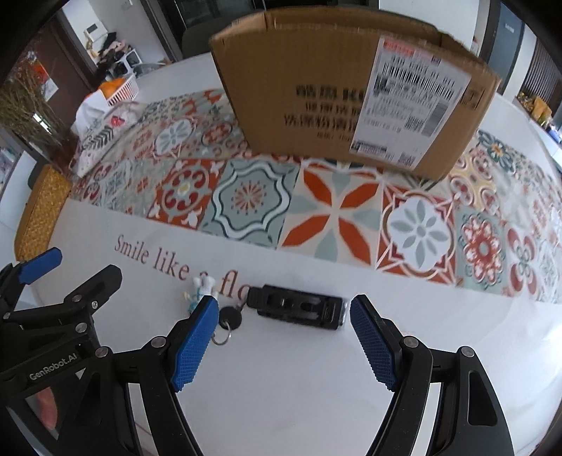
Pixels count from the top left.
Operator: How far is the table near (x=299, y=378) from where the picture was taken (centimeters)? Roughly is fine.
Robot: Roughly 16 centimeters from the viewpoint.
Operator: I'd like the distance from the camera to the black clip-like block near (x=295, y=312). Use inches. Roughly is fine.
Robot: 5 inches or so.
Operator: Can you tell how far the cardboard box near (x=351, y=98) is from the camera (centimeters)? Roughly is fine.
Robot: I'd estimate 14 centimeters.
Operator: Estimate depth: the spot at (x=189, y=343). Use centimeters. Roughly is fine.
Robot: I'd estimate 8 centimeters.
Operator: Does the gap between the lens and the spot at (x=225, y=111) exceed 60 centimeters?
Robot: no
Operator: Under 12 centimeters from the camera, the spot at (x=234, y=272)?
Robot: no
